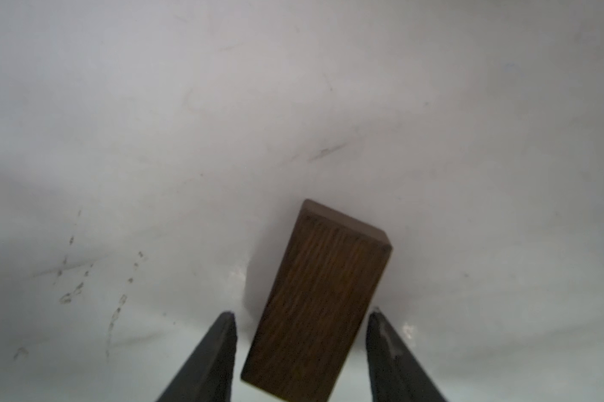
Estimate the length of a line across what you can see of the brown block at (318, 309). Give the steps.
Actual span: about 2.9 cm
Edges: (271, 290), (359, 327)
Span in the image = sqrt((359 - 271)^2 + (327 - 290)^2) = 95 px
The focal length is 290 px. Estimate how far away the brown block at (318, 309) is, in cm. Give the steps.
Distance = focal length * actual span / span in the image = 290 * 2.9 / 95 = 8.9 cm
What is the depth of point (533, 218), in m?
0.091
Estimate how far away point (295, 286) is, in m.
0.088
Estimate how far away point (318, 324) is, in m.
0.089
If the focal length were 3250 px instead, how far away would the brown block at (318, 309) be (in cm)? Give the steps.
Distance = focal length * actual span / span in the image = 3250 * 2.9 / 95 = 99.2 cm
